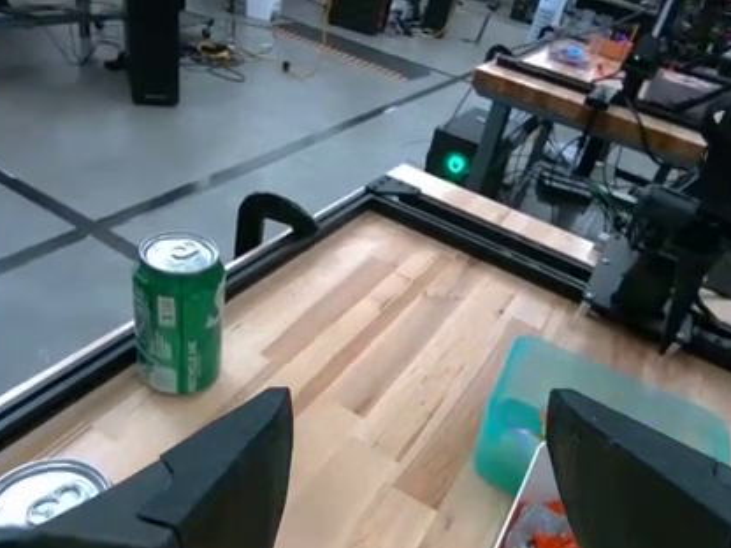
An arm moving in from the image's left side grabs the first object it reaches horizontally. Which is it, the green can @ (181, 271) or the silver soda can @ (48, 487)? Answer: The silver soda can
Between the green can @ (181, 271) and the image centre, which has the smaller pixel x-coordinate, the object or the centre? Answer: The object
